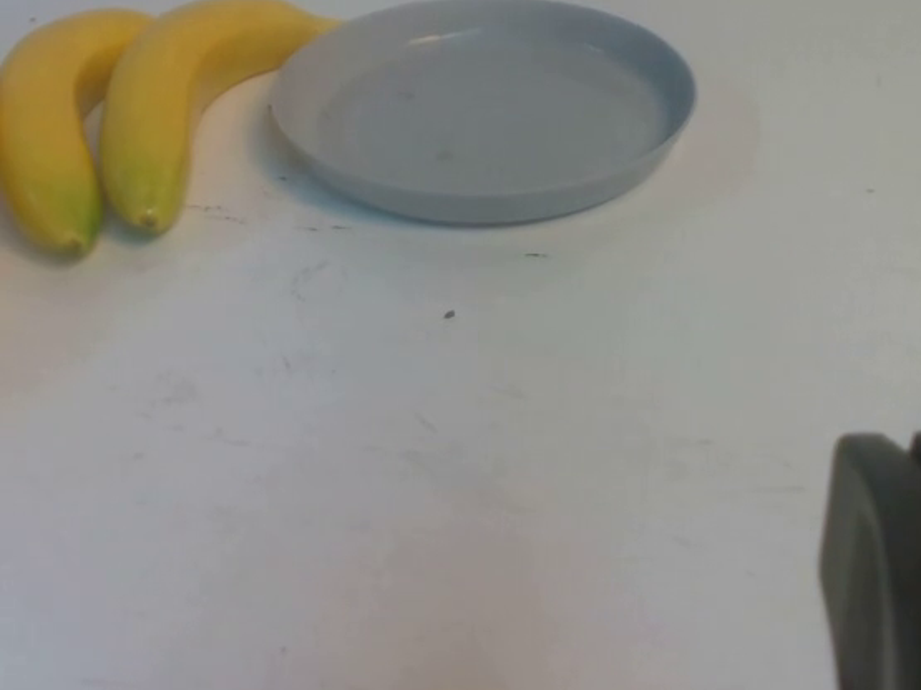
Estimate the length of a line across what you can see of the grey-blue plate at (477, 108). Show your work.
Real size ≈ 18.4 cm
Edge pixels: (272, 110), (691, 110)
Size in pixels = 691 − 272 = 419 px
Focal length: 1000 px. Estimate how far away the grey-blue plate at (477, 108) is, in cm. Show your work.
Distance = focal length × real size / size in pixels = 1000 × 18.4 / 419 = 43.9 cm
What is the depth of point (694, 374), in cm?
34.1
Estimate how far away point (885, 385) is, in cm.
33.7
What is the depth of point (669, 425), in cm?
32.2
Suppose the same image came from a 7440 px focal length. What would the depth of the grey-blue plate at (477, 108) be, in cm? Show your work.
Distance = focal length × real size / size in pixels = 7440 × 18.4 / 419 = 326.7 cm
